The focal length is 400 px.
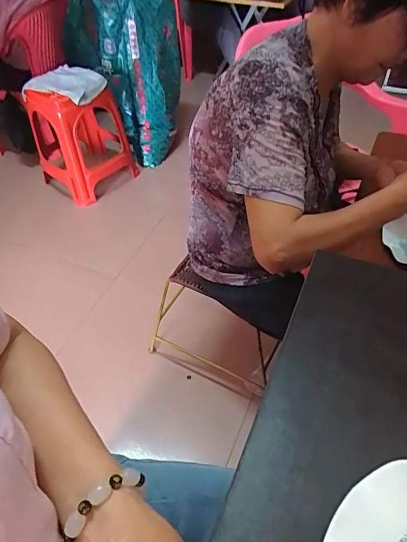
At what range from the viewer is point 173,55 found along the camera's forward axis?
1.742 metres

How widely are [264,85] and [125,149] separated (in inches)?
46.34

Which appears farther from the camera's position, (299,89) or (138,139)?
(138,139)

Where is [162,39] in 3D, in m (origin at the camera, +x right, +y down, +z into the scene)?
(-0.156, -0.886, 1.542)

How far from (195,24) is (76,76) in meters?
0.902

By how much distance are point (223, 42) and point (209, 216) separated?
1549mm

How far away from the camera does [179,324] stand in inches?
55.07

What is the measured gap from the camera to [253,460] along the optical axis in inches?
12.54

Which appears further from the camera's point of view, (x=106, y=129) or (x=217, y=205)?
(x=106, y=129)

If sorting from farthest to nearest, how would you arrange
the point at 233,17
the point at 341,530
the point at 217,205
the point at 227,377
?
the point at 233,17 > the point at 227,377 > the point at 217,205 > the point at 341,530

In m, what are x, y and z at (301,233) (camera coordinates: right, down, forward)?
(0.138, -0.052, 0.567)

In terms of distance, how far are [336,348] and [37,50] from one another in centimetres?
168.0

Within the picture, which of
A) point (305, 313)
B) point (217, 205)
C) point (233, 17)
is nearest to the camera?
point (305, 313)

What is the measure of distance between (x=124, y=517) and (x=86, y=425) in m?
0.089

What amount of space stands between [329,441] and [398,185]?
0.426 metres

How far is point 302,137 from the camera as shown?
1.945 ft

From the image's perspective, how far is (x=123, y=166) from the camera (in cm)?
171.0

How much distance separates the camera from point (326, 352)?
1.266 ft

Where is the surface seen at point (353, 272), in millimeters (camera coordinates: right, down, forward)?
(169, 2, 453)

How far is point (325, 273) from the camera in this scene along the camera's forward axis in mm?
448

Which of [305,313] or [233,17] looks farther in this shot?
[233,17]

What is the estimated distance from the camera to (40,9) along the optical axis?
1.509 meters

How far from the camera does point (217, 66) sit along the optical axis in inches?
83.49
